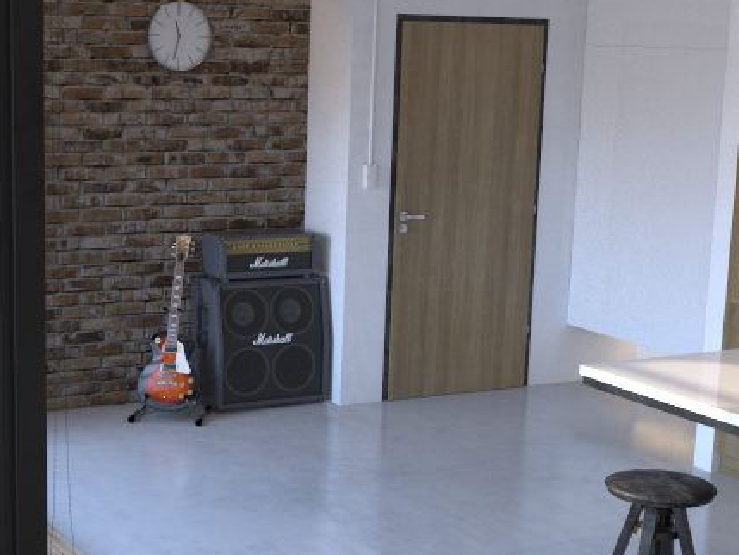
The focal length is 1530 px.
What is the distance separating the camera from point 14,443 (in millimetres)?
4722

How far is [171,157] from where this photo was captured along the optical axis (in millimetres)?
8187

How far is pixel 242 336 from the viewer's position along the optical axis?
817cm

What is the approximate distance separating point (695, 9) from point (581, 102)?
3.38 feet

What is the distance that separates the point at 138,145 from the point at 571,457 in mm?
2773

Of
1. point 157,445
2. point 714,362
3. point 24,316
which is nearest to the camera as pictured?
point 24,316

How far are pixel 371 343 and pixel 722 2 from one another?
2568 mm

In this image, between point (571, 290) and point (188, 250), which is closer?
point (188, 250)

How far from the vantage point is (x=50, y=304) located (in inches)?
313

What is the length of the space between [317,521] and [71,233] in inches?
94.5

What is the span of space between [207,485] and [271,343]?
1523 mm

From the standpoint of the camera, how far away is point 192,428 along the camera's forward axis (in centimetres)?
783

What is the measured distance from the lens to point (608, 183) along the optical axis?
8.79 m

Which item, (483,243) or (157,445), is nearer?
(157,445)

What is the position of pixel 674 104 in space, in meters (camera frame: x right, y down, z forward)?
(1.63, -0.92, 8.30)

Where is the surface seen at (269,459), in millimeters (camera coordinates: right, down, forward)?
(-482, 876, 7319)

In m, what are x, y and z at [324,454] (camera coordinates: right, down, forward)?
(-0.22, 0.86, 7.45)

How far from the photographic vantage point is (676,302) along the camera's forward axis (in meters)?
8.35

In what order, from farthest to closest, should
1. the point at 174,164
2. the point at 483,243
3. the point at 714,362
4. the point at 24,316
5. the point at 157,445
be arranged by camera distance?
the point at 483,243, the point at 174,164, the point at 157,445, the point at 714,362, the point at 24,316

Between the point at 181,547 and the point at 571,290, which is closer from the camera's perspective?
the point at 181,547

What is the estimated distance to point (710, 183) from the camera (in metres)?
8.09

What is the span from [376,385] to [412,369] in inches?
9.4

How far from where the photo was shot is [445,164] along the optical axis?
28.0ft
